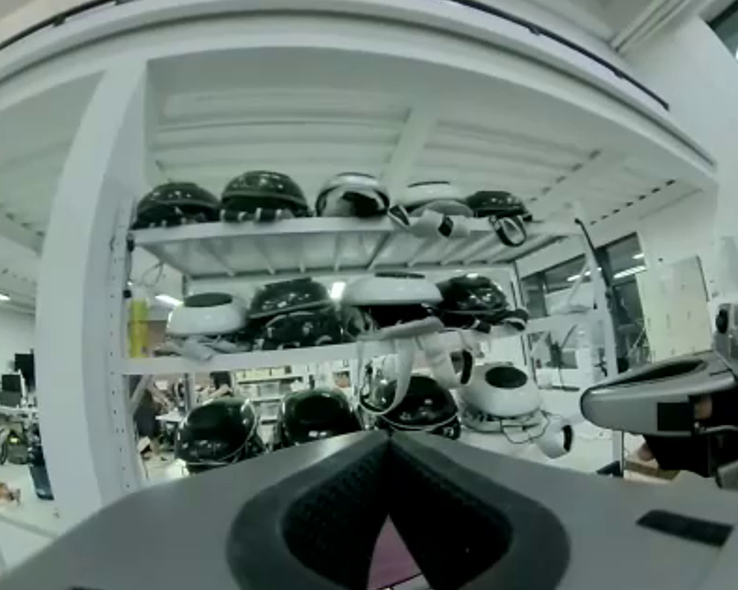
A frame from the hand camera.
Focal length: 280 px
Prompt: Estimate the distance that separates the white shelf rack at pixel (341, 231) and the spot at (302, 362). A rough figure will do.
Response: Approximately 0.4 m.

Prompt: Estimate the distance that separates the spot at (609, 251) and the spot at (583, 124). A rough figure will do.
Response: Approximately 3.8 m.

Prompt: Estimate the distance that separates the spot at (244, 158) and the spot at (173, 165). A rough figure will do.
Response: Approximately 0.6 m.

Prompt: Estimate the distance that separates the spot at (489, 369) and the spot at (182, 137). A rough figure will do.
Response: Approximately 2.3 m.

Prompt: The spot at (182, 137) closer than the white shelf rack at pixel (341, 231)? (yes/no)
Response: no

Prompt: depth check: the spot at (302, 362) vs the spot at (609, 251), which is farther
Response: Looks like the spot at (609, 251).

